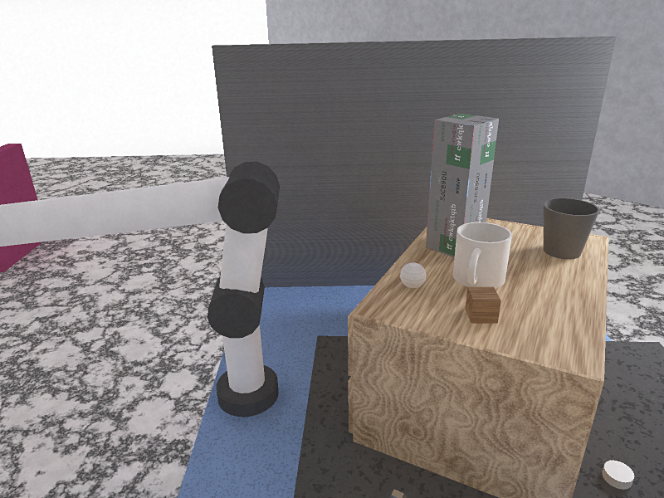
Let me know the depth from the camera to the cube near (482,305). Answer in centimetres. 64.0cm
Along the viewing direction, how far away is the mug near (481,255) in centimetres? 70.9cm
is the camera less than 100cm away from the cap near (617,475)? yes
